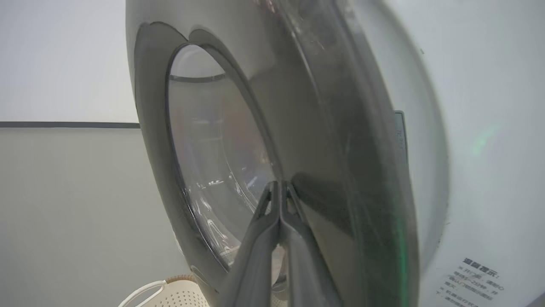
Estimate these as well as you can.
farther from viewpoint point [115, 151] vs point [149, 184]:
Point [115, 151]
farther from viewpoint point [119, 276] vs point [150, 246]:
Point [150, 246]
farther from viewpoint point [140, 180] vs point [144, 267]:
Point [140, 180]
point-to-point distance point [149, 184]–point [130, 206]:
138 millimeters
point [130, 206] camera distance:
800 millimeters
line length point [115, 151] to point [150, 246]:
659 millimeters
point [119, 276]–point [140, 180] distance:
478 millimeters
